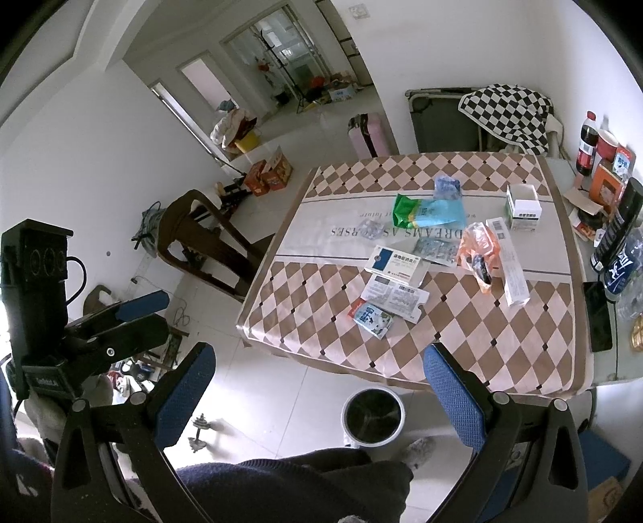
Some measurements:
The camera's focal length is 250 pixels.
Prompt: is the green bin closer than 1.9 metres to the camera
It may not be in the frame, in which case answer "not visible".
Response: not visible

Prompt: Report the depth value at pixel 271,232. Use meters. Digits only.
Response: 2.10

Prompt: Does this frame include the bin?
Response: Yes

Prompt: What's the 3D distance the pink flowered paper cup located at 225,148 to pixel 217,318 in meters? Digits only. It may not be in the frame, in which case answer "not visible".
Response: not visible

